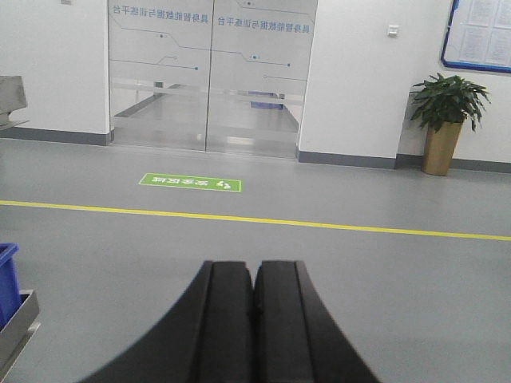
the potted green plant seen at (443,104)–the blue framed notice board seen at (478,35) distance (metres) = 0.836
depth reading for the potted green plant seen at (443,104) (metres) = 3.535
